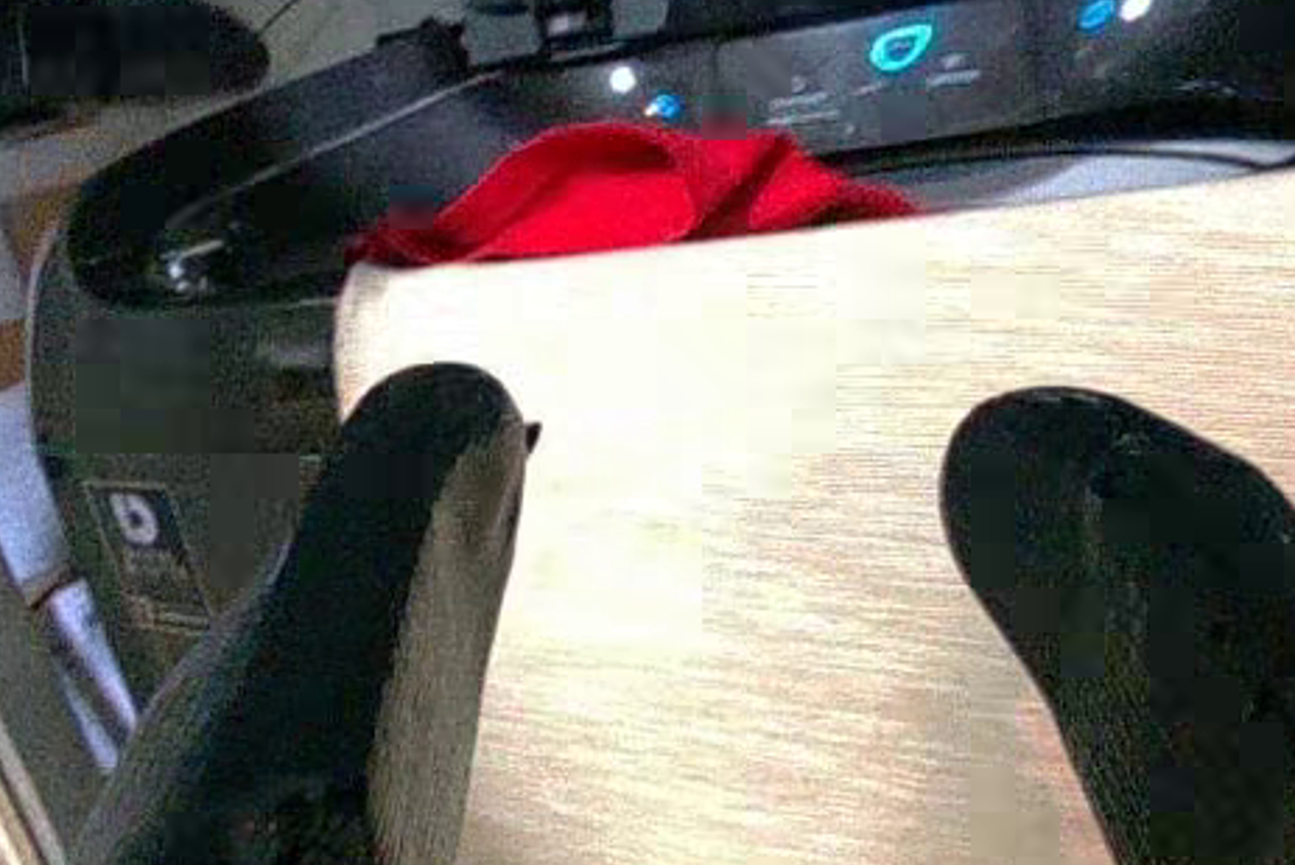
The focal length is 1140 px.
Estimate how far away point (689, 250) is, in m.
0.290
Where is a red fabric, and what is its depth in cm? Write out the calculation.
Pixel: (605, 183)
Endpoints: (619, 123), (633, 245)
Apparent size = sqrt((633 - 619)^2 + (245 - 123)^2) = 123 px
Actual size ≈ 3.5 cm
Depth = focal length * actual size / apparent size = 1140 * 3.5 / 123 = 32.4 cm
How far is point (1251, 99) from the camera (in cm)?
52.7
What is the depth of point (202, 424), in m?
0.374
